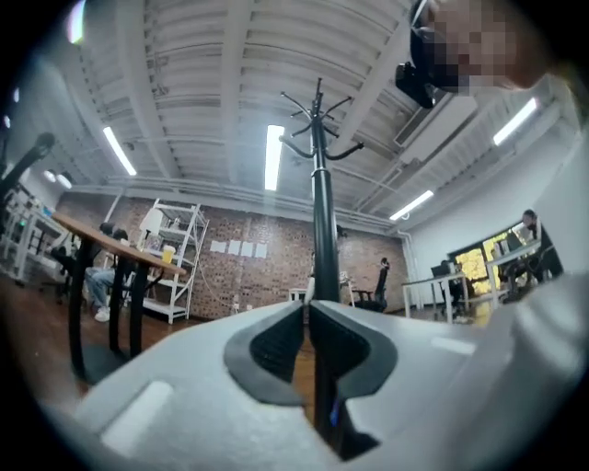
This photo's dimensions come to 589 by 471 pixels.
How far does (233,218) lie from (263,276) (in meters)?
1.331

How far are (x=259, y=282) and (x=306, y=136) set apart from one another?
2.562 metres

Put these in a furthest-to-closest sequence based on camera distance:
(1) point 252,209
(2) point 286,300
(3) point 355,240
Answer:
1. (3) point 355,240
2. (1) point 252,209
3. (2) point 286,300

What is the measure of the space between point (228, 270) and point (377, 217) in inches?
138.77

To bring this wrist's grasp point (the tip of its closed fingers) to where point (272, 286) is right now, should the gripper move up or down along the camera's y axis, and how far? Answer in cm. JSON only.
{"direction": "down", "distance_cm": 88.7}

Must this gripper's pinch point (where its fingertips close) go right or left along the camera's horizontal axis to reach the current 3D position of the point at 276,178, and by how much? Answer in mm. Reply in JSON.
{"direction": "left", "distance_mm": 352}

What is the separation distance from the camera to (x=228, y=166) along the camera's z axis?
208.6 cm

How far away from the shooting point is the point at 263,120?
5.438 ft

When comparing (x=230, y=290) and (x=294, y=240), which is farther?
(x=294, y=240)

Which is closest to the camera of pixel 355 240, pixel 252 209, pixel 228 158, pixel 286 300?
pixel 228 158

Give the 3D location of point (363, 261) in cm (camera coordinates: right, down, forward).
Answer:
(154.2, 65.9, 310.2)

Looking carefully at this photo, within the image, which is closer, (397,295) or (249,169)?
(249,169)

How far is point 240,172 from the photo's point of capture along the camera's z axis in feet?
8.241

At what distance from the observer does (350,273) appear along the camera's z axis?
9.464ft

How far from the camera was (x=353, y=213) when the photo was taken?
309.4cm

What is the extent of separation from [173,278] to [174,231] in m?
0.905

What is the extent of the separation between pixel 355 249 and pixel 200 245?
3335 mm

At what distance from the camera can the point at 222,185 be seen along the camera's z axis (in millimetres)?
2382

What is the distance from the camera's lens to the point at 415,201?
88.33 inches

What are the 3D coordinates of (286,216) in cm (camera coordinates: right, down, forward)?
(-27.3, -38.4, 301.2)

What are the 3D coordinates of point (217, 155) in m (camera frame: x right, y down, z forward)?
(-1.510, -1.453, 2.160)

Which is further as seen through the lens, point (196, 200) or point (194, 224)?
point (196, 200)

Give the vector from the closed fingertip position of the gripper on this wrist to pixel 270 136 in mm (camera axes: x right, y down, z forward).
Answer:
(-344, -1185, 1288)

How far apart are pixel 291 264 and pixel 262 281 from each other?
618mm

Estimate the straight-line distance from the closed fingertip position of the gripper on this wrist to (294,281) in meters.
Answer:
2.543

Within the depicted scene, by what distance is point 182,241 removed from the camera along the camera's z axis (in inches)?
85.10

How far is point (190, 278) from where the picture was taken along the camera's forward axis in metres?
2.008
